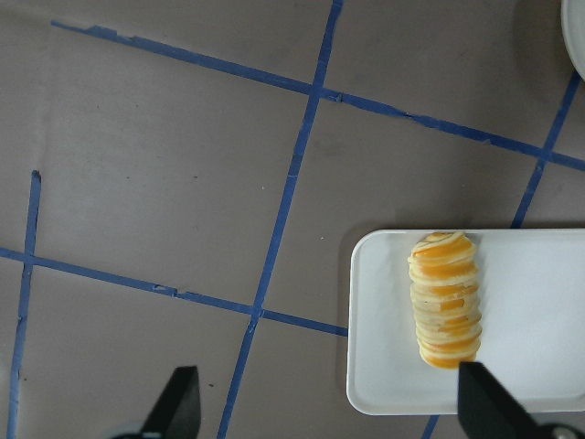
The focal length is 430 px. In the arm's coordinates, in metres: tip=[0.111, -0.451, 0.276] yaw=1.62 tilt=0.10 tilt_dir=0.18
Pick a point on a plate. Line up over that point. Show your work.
Plate: pixel (531, 293)
Where the gripper would land: (302, 220)
Offset right in the image ≈ 0.243 m
Offset up in the image ≈ -0.086 m
Image right, in the arm's axes = (cos(yaw), sin(yaw)) = (cos(1.62), sin(1.62)) = (-0.049, 0.999)
Image up, in the arm's axes = (-sin(yaw), cos(yaw)) = (-0.999, -0.049)
Move = offset right × image right + offset up × image up = 0.243 × (-0.049, 0.999) + (-0.086) × (-0.999, -0.049) = (0.074, 0.247) m
Goal = tip + move = (0.111, -0.451) + (0.074, 0.247) = (0.185, -0.204) m
Length of the move = √(0.074² + 0.247²) = 0.258 m
Already lined up (within 0.02 m)? 0.258 ≥ 0.02, so no
